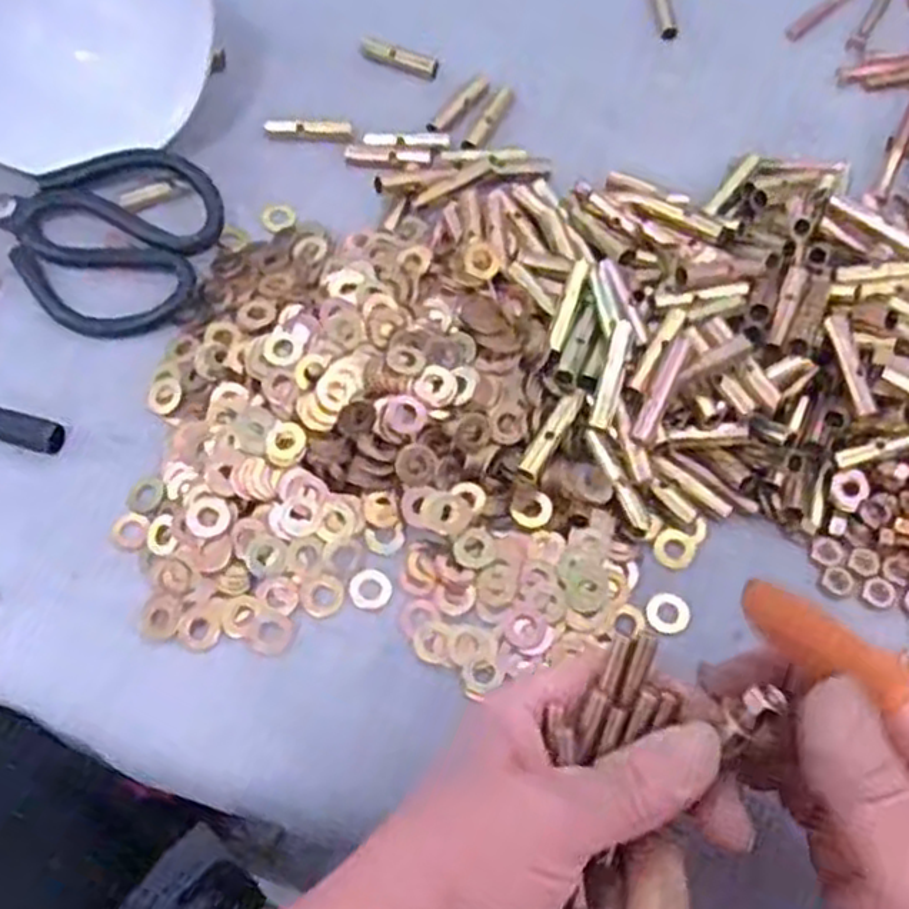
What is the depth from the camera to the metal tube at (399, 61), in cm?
50.8
